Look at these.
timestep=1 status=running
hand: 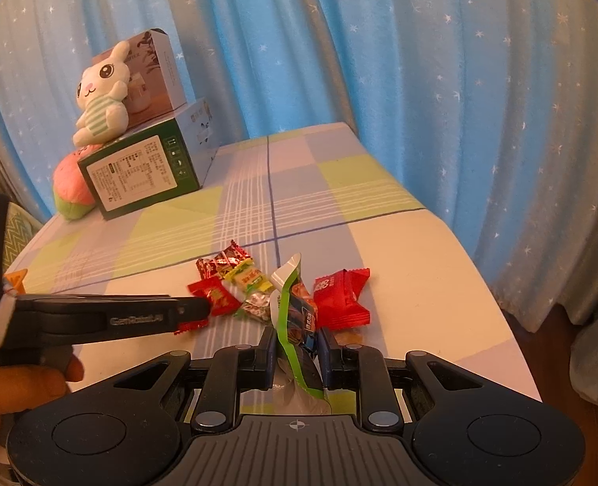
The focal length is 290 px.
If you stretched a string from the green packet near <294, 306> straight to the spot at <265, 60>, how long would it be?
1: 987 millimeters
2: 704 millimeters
2
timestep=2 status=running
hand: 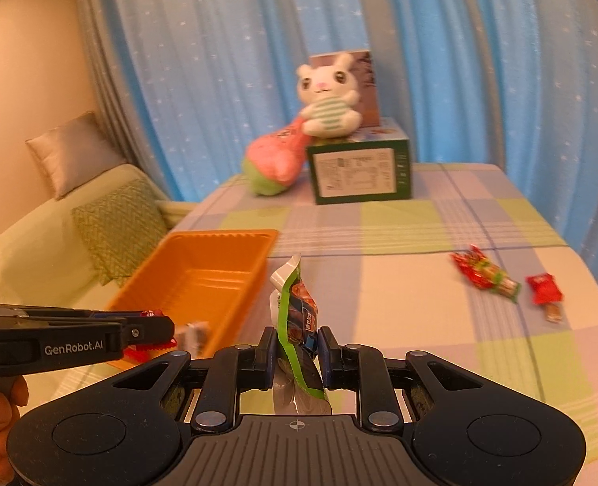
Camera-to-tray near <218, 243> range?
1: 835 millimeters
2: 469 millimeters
2
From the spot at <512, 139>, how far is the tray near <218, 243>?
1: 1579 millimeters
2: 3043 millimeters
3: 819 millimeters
3
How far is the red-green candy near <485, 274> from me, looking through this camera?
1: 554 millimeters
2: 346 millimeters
2
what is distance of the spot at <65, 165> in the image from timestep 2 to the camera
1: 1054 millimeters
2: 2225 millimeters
1
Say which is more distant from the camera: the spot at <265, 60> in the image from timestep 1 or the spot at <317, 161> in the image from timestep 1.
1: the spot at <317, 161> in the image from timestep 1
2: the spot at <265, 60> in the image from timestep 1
2
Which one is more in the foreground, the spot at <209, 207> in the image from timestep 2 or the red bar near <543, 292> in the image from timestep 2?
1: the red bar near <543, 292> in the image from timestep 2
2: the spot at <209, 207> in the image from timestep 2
1
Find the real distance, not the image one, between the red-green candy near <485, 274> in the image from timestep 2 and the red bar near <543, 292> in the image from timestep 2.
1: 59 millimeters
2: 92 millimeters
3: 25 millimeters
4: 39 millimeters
2
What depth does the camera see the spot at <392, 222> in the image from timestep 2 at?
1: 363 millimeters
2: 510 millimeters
2
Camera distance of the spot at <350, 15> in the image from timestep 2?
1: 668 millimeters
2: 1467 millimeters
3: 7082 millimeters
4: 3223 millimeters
1
